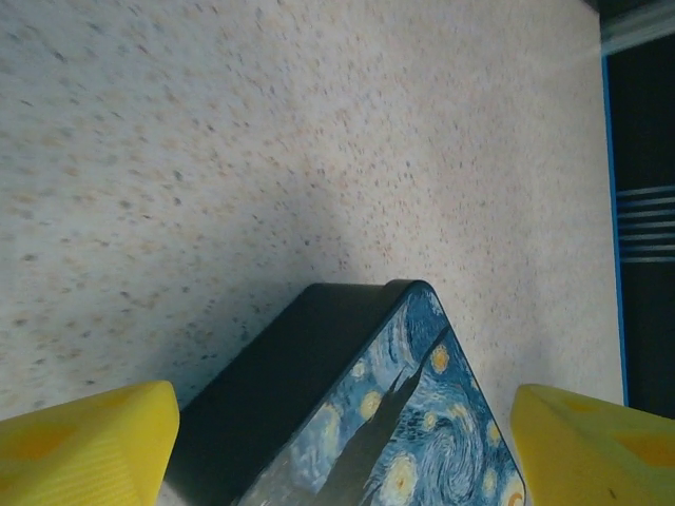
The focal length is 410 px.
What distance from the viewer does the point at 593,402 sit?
0.079 meters

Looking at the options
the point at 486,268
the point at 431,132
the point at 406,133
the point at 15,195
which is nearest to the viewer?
the point at 15,195

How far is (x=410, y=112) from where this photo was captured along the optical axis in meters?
0.303

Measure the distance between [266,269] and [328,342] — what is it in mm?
63

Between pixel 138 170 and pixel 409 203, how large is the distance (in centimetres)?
18.5

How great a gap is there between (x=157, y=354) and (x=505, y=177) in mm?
349

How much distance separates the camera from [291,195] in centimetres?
22.9

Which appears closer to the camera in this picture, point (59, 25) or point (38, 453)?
point (38, 453)

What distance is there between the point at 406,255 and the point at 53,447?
246 millimetres

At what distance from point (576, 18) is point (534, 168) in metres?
0.278

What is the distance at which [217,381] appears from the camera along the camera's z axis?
7.54 inches

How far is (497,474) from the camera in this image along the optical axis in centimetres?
22.2

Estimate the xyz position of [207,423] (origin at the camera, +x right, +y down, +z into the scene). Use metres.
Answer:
(-0.053, 0.069, 0.165)

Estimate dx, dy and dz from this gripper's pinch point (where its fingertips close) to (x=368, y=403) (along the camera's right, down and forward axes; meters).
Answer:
(0.011, 0.024, 0.066)

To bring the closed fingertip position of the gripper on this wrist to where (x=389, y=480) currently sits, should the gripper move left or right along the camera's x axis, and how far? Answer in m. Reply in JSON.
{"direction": "right", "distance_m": 0.020}

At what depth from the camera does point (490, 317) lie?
0.372m

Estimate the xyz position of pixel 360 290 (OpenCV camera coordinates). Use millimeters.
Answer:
(11, 18, 200)

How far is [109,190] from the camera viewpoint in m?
0.168

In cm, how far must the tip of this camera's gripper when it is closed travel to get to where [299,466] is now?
5.9

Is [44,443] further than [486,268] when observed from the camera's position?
No

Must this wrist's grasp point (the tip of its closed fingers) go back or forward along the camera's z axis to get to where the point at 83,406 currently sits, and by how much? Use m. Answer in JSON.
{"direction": "back", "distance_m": 0.017}

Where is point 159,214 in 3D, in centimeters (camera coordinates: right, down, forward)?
(-7.9, -1.7, 18.1)

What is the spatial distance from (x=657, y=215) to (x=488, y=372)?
0.491 m

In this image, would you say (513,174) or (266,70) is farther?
(513,174)

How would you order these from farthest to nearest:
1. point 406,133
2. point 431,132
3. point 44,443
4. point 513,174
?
1. point 513,174
2. point 431,132
3. point 406,133
4. point 44,443

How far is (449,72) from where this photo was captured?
340mm

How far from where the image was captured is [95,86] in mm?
166
